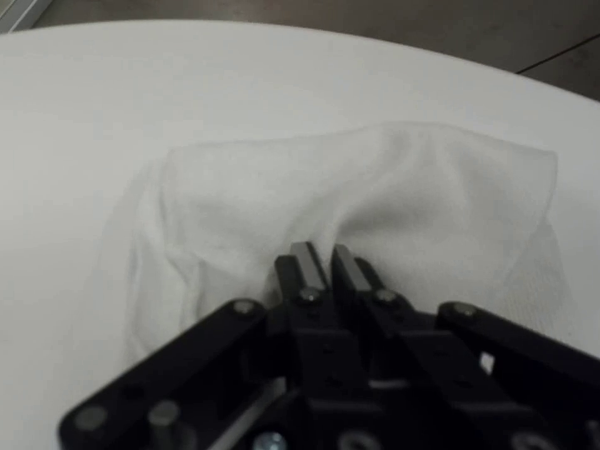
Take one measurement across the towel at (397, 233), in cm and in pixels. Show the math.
Physical size: about 15.9 cm
Edge pixels: (129, 253), (549, 223)
Apparent size = sqrt((549 - 129)^2 + (253 - 223)^2) = 421 px
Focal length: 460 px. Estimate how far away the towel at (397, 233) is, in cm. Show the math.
Distance from the camera = focal length * physical size / apparent size = 460 * 15.9 / 421 = 17.4 cm
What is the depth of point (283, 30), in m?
0.23
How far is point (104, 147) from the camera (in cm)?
22.0
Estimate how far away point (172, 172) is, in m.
0.18
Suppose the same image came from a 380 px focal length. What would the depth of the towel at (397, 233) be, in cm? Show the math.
Distance from the camera = focal length * physical size / apparent size = 380 * 15.9 / 421 = 14.4 cm
